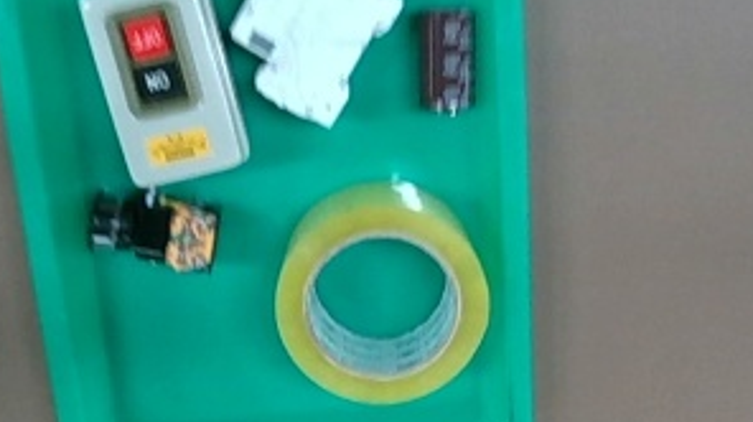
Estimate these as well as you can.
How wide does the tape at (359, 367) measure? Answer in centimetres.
11.0 centimetres
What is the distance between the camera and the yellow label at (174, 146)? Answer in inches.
19.3 inches
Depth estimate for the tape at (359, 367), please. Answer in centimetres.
53.8 centimetres
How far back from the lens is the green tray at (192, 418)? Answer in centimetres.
58.5 centimetres
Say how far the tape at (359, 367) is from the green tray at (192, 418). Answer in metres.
0.117 metres
